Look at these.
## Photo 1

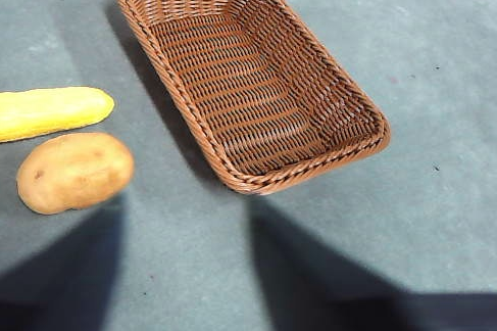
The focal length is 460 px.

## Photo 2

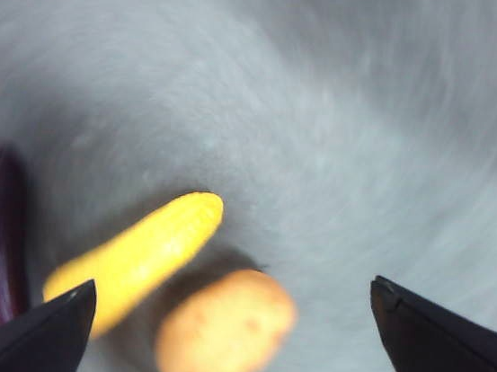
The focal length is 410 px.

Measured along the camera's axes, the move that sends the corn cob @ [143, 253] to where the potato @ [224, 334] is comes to 0.054 m right, 0.045 m down and 0.027 m back.
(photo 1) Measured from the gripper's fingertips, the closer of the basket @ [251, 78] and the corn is the corn.
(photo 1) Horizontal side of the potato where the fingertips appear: right
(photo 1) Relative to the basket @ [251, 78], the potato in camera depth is closer.
